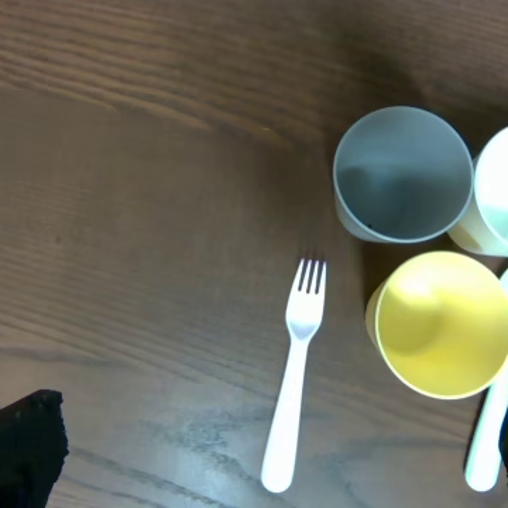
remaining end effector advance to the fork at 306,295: 21 cm
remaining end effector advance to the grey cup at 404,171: 24 cm
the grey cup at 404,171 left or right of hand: Right
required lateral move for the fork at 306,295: Right
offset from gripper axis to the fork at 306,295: 2 cm to the right / 10 cm down
